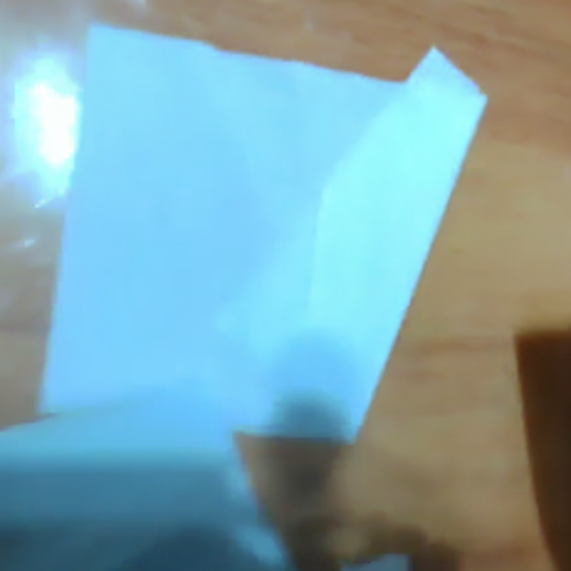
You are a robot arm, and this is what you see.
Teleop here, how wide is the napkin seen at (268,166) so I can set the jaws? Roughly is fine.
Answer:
12 cm.
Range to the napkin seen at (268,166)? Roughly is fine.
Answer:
35 cm.
